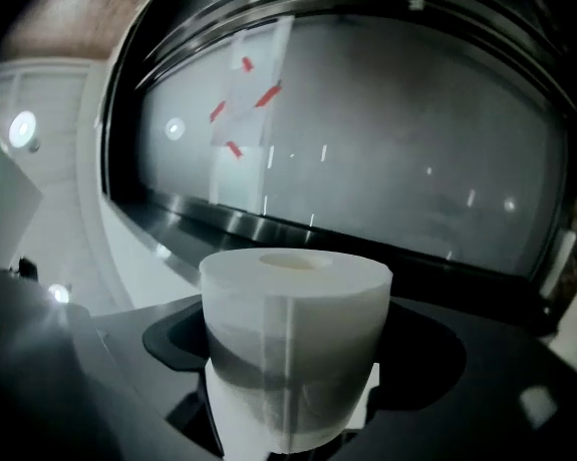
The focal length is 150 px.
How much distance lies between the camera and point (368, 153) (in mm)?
321

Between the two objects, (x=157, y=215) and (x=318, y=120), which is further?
(x=157, y=215)

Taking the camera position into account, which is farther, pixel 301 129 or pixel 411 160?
pixel 301 129

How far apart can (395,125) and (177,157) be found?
2.780 feet

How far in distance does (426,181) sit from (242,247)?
564 millimetres

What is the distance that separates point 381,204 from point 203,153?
2.110 ft

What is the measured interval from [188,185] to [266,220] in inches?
16.86

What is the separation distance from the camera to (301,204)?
0.430m

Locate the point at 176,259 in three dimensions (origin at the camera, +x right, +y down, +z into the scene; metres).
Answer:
(-0.325, 0.086, 0.377)

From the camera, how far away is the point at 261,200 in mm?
474

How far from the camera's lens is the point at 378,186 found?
0.337 meters

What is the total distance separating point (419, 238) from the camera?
0.330 metres

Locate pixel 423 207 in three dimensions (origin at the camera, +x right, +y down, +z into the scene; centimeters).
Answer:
(34.7, -5.4, 30.6)

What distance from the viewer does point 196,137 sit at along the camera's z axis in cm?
49.7

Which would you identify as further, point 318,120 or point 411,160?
point 318,120

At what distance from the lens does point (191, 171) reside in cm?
55.7

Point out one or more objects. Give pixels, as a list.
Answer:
- roll (294,340)

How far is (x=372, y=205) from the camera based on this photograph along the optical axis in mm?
357
